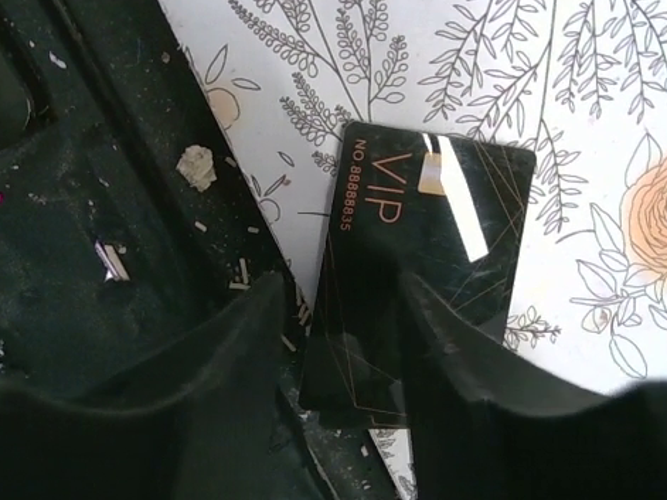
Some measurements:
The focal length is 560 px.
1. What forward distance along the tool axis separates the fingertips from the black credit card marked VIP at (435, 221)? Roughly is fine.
Around 16 millimetres
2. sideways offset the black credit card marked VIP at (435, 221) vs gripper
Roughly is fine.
27 millimetres to the right
